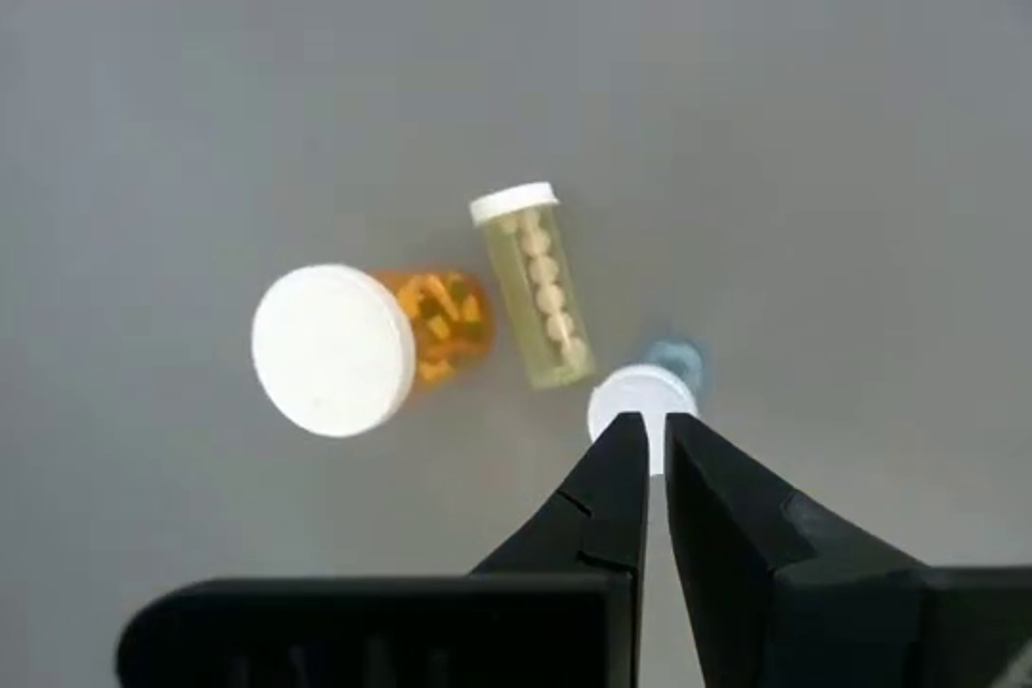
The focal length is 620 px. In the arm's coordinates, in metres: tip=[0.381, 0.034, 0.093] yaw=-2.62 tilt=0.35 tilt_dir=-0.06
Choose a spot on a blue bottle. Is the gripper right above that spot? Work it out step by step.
Blue bottle: pixel (648, 390)
Spot straight below the gripper: (727, 352)
Offset right in the image ≈ -0.015 m
Offset up in the image ≈ -0.003 m
Image right, in the arm's axes = (cos(yaw), sin(yaw)) = (cos(-2.62), sin(-2.62)) = (-0.867, -0.498)
Image up, in the arm's axes = (-sin(yaw), cos(yaw)) = (0.498, -0.867)
Move = offset right × image right + offset up × image up = -0.015 × (-0.867, -0.498) + (-0.003) × (0.498, -0.867) = (0.012, 0.010) m
Goal = tip + move = (0.381, 0.034) + (0.012, 0.010) = (0.393, 0.044) m
Length of the move = √(0.012² + 0.010²) = 0.016 m
Lined up (within 0.02 m)? 0.016 < 0.02, so yes
